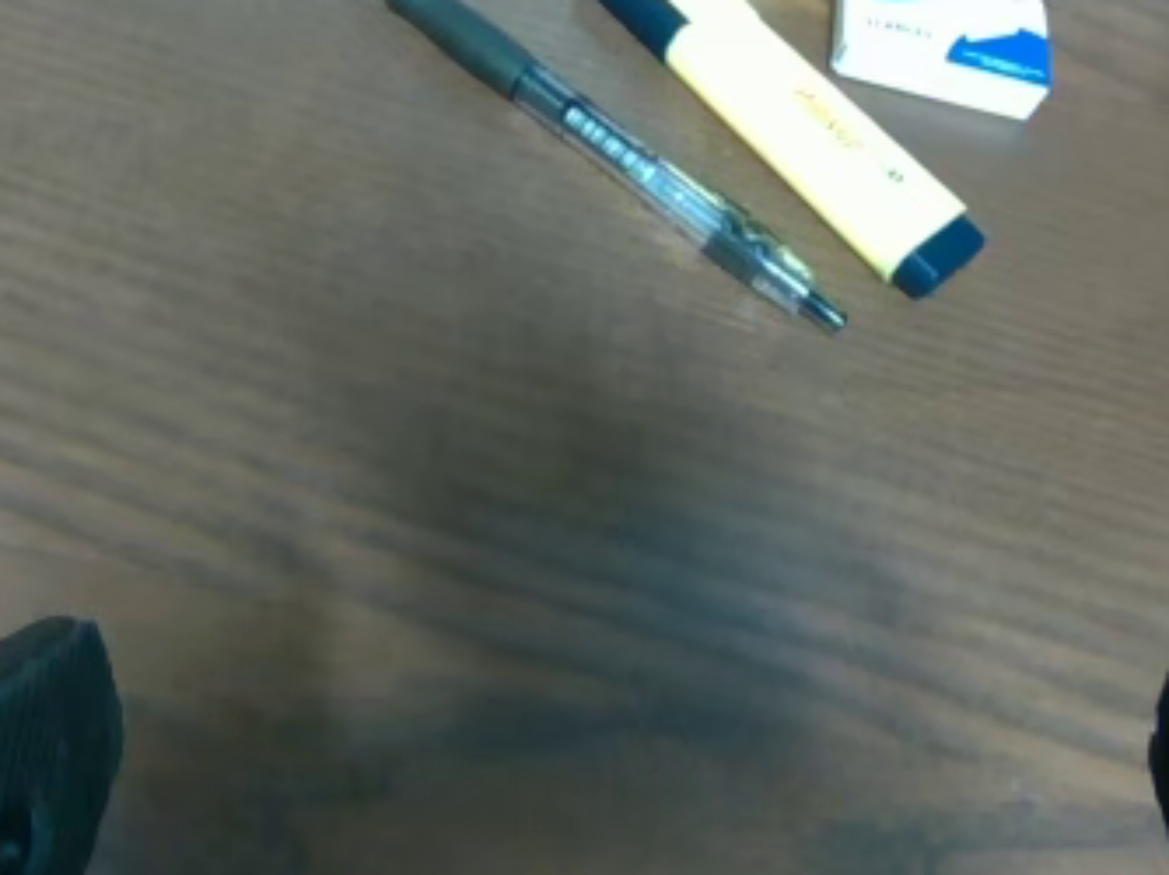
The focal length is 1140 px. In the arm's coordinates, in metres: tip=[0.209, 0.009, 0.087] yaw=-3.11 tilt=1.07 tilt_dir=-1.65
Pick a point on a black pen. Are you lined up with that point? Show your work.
Black pen: at (484, 50)
Where the gripper would land if it went straight down: (486, 857)
Gap right in the image ≈ -0.015 m
Gap up in the image ≈ 0.162 m
Image right, in the arm's axes = (cos(yaw), sin(yaw)) = (cos(-3.11), sin(-3.11)) = (-1.000, -0.032)
Image up, in the arm's axes = (-sin(yaw), cos(yaw)) = (0.032, -1.000)
Move = gap right × image right + gap up × image up = -0.015 × (-1.000, -0.032) + 0.162 × (0.032, -1.000) = (0.020, -0.162) m
Goal = tip + move = (0.209, 0.009) + (0.020, -0.162) = (0.229, -0.153) m
Length of the move = √(0.020² + (-0.162)²) = 0.163 m
Lined up (within 0.02 m)? 0.163 ≥ 0.02, so no
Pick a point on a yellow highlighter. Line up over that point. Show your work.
Yellow highlighter: at (810, 131)
Where the gripper would land if it went straight down: (486, 857)
Gap right in the image ≈ 0.059 m
Gap up in the image ≈ 0.147 m
Image right, in the arm's axes = (cos(yaw), sin(yaw)) = (cos(-3.11), sin(-3.11)) = (-1.000, -0.032)
Image up, in the arm's axes = (-sin(yaw), cos(yaw)) = (0.032, -1.000)
Move = gap right × image right + gap up × image up = 0.059 × (-1.000, -0.032) + 0.147 × (0.032, -1.000) = (-0.054, -0.149) m
Goal = tip + move = (0.209, 0.009) + (-0.054, -0.149) = (0.155, -0.140) m
Length of the move = √((-0.054)² + (-0.149)²) = 0.158 m
Already lined up (within 0.02 m)? 0.158 ≥ 0.02, so no
